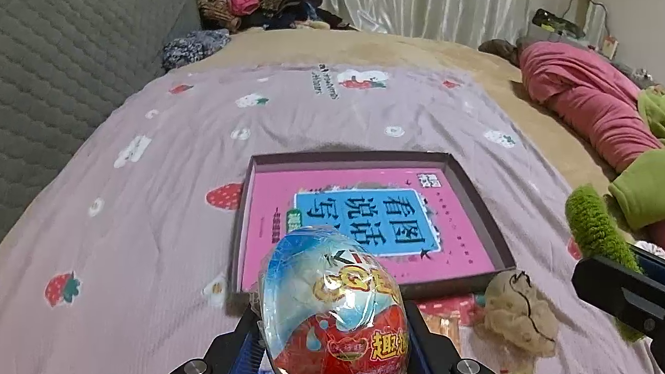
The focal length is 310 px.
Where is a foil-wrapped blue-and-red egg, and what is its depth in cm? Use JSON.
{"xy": [335, 325], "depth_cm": 8.2}
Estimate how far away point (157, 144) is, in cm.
48.2
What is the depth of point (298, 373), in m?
0.080
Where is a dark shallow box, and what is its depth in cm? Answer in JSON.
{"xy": [478, 205], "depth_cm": 38.6}
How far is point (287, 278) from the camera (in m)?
0.093
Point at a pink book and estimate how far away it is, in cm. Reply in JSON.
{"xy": [365, 225], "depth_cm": 37.7}
